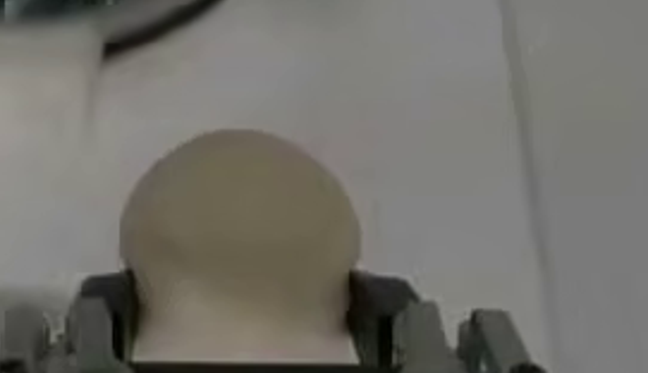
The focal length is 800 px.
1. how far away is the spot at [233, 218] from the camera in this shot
229 mm
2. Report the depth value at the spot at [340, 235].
237 mm
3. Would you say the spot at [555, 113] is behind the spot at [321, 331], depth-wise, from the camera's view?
yes
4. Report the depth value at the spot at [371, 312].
224 mm
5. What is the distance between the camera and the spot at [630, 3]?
449 mm
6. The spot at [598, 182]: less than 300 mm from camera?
no
